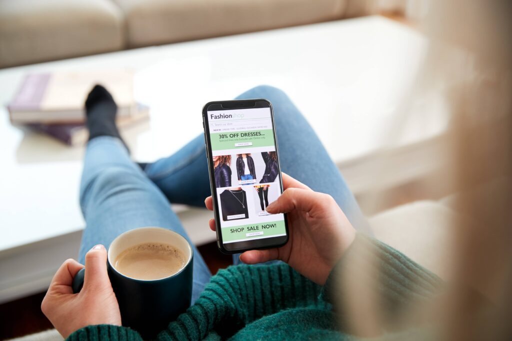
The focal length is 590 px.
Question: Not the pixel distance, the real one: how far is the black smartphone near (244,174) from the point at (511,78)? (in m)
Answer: Estimated: 0.346 meters.

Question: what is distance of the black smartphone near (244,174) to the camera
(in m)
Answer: 0.591 meters from the camera.

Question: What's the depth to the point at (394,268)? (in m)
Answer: Roughly 0.521 meters from the viewpoint.

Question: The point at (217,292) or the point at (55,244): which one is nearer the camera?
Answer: the point at (217,292)

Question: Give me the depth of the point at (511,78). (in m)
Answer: I'd estimate 0.274 meters.

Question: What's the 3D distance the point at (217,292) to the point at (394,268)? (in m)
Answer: Somewhere around 0.164 meters.

